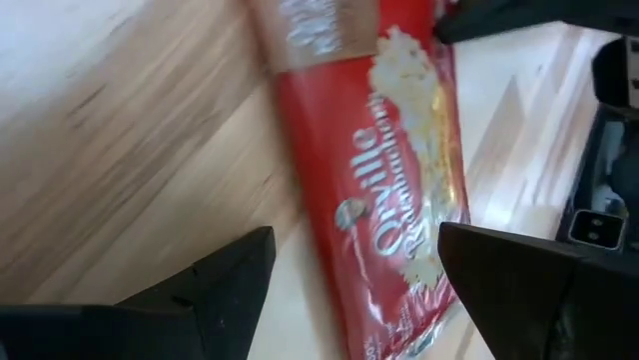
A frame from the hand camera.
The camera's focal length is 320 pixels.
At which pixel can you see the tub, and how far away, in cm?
Tub not visible
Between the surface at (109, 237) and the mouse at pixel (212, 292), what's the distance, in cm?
Not in frame
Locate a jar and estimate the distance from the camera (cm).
No jar in view
